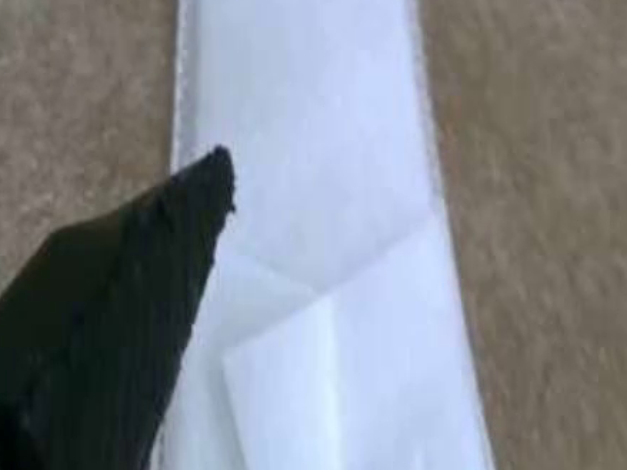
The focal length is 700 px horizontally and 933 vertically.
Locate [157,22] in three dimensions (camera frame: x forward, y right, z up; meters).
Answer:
(0.251, -0.052, 0.055)

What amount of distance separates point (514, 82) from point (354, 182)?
0.276 ft

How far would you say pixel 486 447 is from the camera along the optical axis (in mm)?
247

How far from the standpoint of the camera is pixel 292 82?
9.88 inches

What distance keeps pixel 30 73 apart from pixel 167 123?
0.135 feet

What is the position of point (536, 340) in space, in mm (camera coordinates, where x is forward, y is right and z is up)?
(264, 87, -31)

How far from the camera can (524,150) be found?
0.278m

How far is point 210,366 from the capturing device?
0.229m

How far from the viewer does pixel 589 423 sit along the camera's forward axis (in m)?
0.263

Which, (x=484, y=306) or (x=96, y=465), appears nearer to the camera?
(x=96, y=465)

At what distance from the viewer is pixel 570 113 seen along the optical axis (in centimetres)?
28.8

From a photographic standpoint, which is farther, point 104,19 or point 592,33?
point 592,33

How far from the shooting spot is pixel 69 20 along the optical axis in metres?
0.244

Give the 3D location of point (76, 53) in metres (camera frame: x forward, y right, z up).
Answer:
(0.243, -0.074, 0.045)

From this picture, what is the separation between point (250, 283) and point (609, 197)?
15.6cm

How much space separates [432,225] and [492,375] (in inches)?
1.90

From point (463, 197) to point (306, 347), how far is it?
3.06 inches

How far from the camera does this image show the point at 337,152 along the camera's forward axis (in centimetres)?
25.0

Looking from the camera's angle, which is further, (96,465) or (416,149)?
(416,149)

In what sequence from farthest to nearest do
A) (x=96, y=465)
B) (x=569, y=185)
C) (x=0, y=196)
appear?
1. (x=569, y=185)
2. (x=0, y=196)
3. (x=96, y=465)

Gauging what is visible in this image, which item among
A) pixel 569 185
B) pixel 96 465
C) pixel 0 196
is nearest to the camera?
pixel 96 465

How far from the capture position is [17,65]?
0.781 feet
